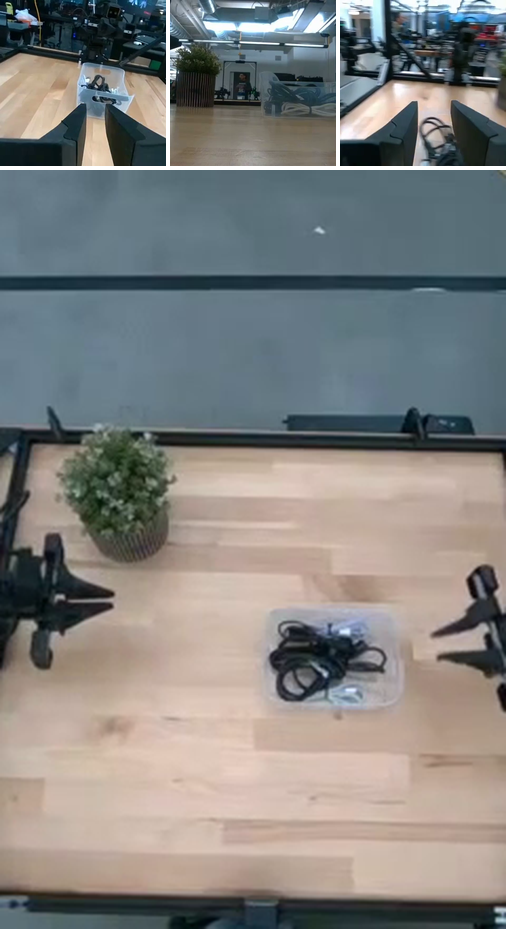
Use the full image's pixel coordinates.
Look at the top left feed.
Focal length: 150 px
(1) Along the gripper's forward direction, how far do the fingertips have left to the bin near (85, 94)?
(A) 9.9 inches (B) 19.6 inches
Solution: A
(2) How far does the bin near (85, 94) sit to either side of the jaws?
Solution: Left by 0.1 inches
